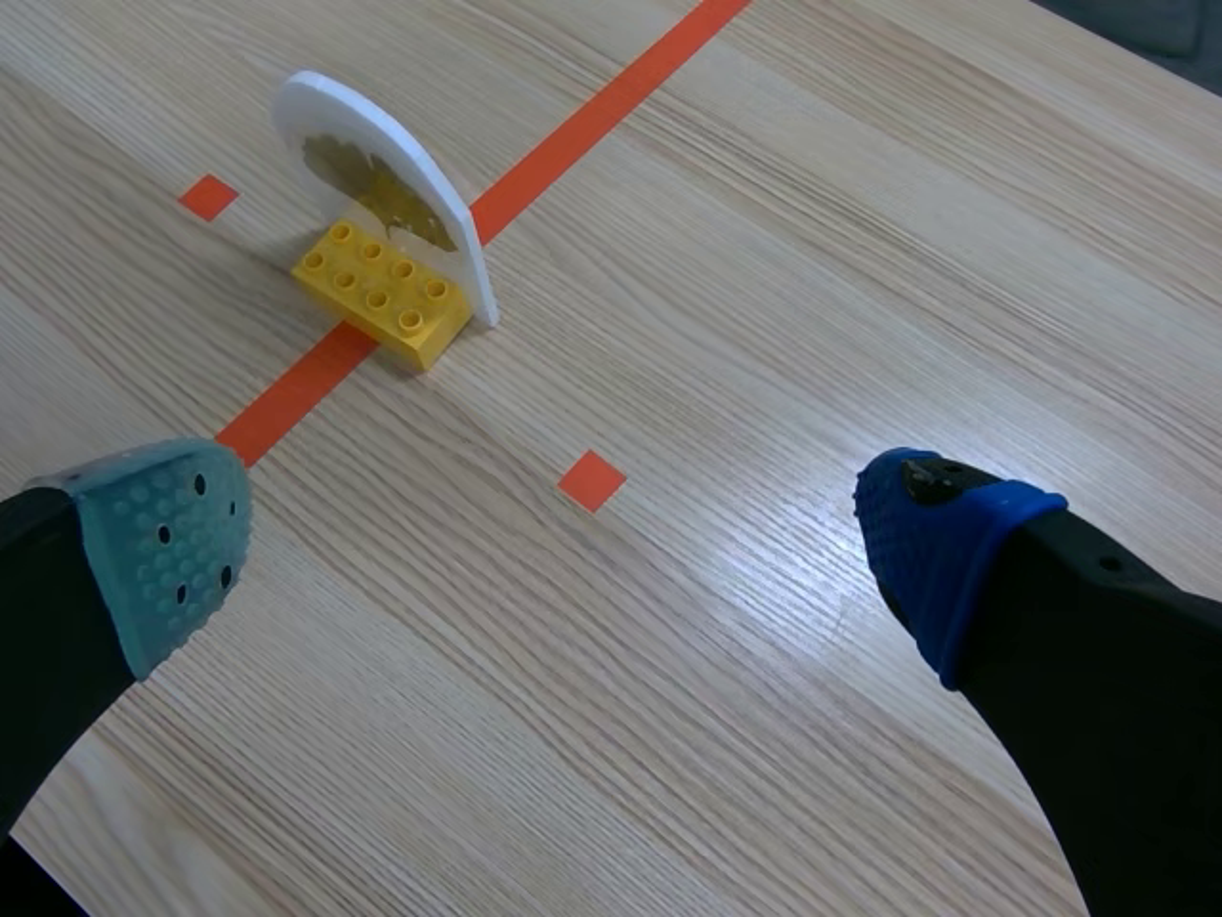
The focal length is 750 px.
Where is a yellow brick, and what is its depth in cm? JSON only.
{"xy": [409, 306], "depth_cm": 29.8}
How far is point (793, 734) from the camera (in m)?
0.269
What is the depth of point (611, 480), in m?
0.301
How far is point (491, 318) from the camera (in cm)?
31.6
